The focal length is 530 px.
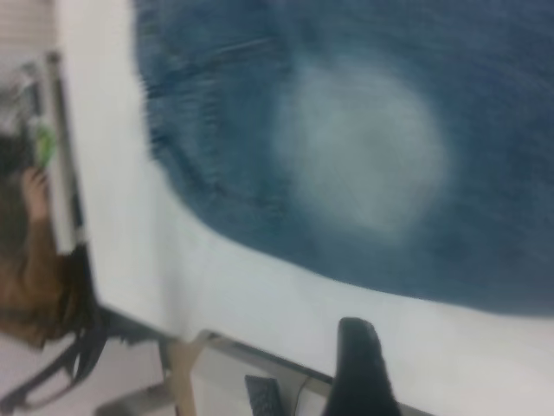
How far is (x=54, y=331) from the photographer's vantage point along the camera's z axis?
1599 mm

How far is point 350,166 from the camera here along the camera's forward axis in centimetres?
29.6

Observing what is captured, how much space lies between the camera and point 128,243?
2.125 feet

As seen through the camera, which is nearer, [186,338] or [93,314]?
[186,338]

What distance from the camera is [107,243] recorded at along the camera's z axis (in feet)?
2.356

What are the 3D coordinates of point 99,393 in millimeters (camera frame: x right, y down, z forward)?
(-790, 827, 2421)

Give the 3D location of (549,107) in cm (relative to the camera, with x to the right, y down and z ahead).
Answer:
(11.2, -4.3, 21.6)

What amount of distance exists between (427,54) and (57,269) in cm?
139.8

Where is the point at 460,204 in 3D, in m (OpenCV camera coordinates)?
(0.087, -0.004, 0.243)

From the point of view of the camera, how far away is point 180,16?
41.2cm

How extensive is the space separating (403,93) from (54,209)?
4.166ft

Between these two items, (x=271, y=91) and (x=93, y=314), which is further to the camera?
(x=93, y=314)

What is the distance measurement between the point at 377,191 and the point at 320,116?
2.45 inches

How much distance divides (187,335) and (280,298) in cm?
19.1

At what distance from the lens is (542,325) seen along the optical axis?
0.767 ft

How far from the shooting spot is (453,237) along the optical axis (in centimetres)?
24.7

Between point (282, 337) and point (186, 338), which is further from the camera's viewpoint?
point (186, 338)

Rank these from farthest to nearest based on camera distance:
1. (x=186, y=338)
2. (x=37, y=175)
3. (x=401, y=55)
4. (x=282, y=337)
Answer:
(x=37, y=175)
(x=186, y=338)
(x=282, y=337)
(x=401, y=55)

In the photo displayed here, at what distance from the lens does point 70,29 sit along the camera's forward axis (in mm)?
722

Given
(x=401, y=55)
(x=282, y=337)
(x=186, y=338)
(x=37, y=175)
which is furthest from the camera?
(x=37, y=175)

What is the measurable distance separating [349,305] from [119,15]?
430 millimetres

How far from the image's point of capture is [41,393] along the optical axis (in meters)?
1.686

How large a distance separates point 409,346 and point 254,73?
0.202 metres
